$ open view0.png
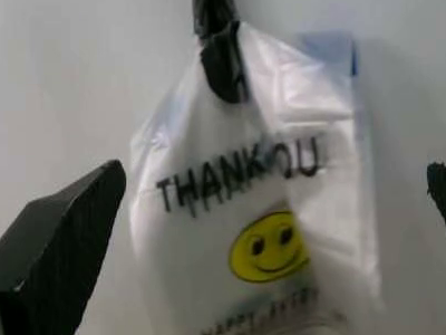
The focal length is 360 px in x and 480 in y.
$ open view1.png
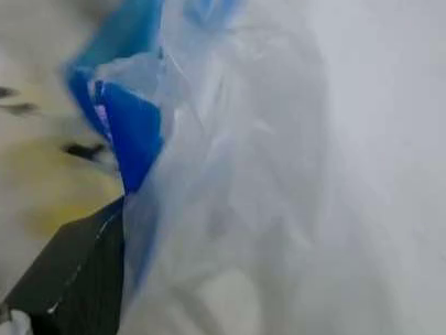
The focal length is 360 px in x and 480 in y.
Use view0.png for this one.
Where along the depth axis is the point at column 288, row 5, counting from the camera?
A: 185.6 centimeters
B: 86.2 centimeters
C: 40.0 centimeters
C
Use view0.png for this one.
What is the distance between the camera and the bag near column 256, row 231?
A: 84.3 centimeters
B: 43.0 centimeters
B
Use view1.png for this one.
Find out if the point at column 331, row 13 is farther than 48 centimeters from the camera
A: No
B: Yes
A
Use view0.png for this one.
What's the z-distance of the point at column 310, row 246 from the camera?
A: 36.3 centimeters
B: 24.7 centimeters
A
